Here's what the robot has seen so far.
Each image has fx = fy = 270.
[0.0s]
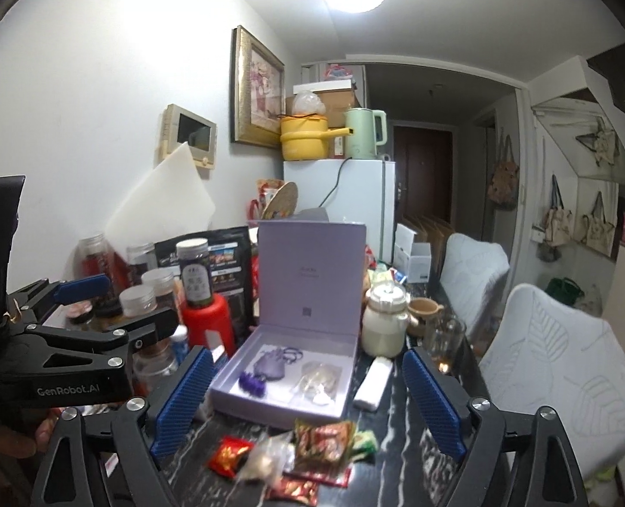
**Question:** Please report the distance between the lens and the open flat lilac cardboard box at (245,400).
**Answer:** about 35.8 cm

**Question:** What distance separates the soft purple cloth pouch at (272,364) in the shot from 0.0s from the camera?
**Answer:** about 47.9 cm

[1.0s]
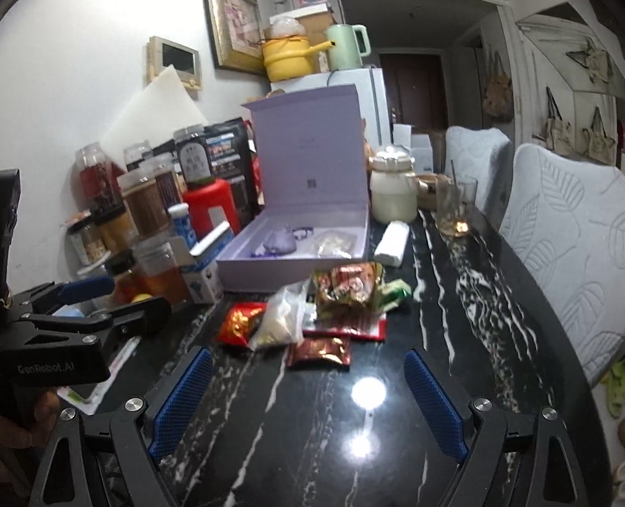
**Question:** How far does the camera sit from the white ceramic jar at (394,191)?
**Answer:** about 48.5 cm

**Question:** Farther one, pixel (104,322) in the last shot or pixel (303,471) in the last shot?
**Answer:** pixel (303,471) in the last shot

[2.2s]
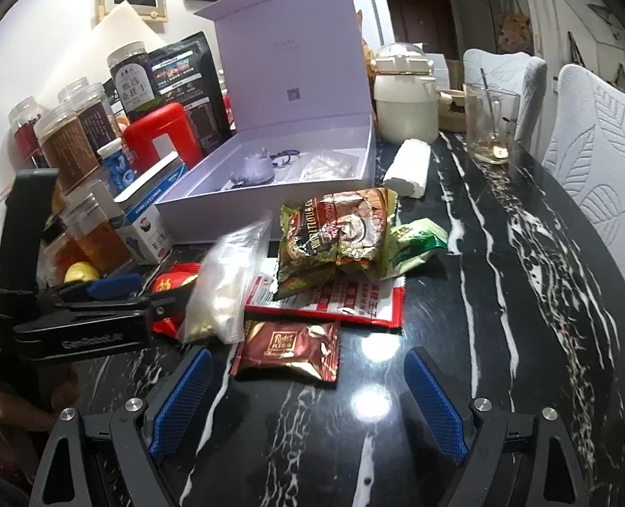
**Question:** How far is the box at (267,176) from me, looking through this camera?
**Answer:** about 33.5 cm

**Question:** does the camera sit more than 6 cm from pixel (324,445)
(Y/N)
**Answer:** Y

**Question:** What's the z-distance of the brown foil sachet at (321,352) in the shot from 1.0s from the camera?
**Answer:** about 26.4 cm

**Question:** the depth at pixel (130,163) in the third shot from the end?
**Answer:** about 47.0 cm

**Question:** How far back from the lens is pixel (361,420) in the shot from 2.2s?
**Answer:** about 11.8 cm

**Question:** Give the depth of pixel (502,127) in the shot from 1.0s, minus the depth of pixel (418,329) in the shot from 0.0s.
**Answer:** 110.2 cm

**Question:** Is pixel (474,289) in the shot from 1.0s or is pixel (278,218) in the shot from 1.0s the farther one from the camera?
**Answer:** pixel (278,218) in the shot from 1.0s

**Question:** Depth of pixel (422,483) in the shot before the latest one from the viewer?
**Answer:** about 13.3 cm

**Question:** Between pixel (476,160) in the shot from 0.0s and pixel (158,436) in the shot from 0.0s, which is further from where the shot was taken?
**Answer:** pixel (476,160) in the shot from 0.0s

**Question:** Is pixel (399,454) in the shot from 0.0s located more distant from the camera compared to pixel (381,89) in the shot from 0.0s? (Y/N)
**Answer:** N

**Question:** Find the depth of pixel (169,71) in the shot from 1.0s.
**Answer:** about 51.0 cm

